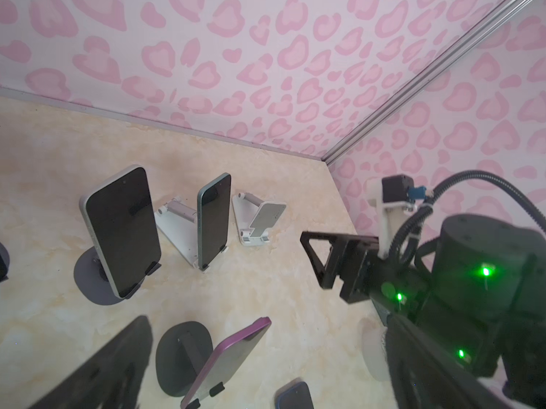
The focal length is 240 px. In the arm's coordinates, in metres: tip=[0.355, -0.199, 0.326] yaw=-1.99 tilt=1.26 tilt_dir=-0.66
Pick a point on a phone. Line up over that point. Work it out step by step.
Phone: pixel (115, 208)
Where the gripper would land: (109, 385)
Gap right in the picture ≈ -0.069 m, after correcting for the viewing angle (in raw pixels, the point is right of the landing spot)
Gap up in the picture ≈ 0.123 m
Picture right, in the arm's axes = (cos(yaw), sin(yaw)) = (cos(-1.99), sin(-1.99)) = (-0.407, -0.913)
Picture up, in the arm's axes = (-sin(yaw), cos(yaw)) = (0.913, -0.407)
Move = gap right × picture right + gap up × picture up = -0.069 × (-0.407, -0.913) + 0.123 × (0.913, -0.407) = (0.140, 0.013) m
Goal = tip + move = (0.355, -0.199) + (0.140, 0.013) = (0.495, -0.186) m
Length of the move = √(0.140² + 0.013²) = 0.141 m
Lined up already (within 0.02 m)? 0.141 ≥ 0.02, so no
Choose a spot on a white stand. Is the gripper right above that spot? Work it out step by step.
White stand: pixel (259, 212)
Where the gripper would land: (109, 385)
Gap right in the picture ≈ 0.148 m
Gap up in the picture ≈ 0.248 m
Picture right, in the arm's axes = (cos(yaw), sin(yaw)) = (cos(-1.99), sin(-1.99)) = (-0.407, -0.913)
Picture up, in the arm's axes = (-sin(yaw), cos(yaw)) = (0.913, -0.407)
Move = gap right × picture right + gap up × picture up = 0.148 × (-0.407, -0.913) + 0.248 × (0.913, -0.407) = (0.166, -0.236) m
Goal = tip + move = (0.355, -0.199) + (0.166, -0.236) = (0.521, -0.435) m
Length of the move = √(0.166² + (-0.236)²) = 0.289 m
Lined up (within 0.02 m)? 0.289 ≥ 0.02, so no
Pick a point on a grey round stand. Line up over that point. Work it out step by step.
Grey round stand: pixel (89, 275)
Where the gripper would land: (109, 385)
Gap right in the picture ≈ -0.067 m
Gap up in the picture ≈ 0.109 m
Picture right, in the arm's axes = (cos(yaw), sin(yaw)) = (cos(-1.99), sin(-1.99)) = (-0.407, -0.913)
Picture up, in the arm's axes = (-sin(yaw), cos(yaw)) = (0.913, -0.407)
Move = gap right × picture right + gap up × picture up = -0.067 × (-0.407, -0.913) + 0.109 × (0.913, -0.407) = (0.127, 0.017) m
Goal = tip + move = (0.355, -0.199) + (0.127, 0.017) = (0.482, -0.182) m
Length of the move = √(0.127² + 0.017²) = 0.128 m
Lined up already (within 0.02 m)? 0.128 ≥ 0.02, so no
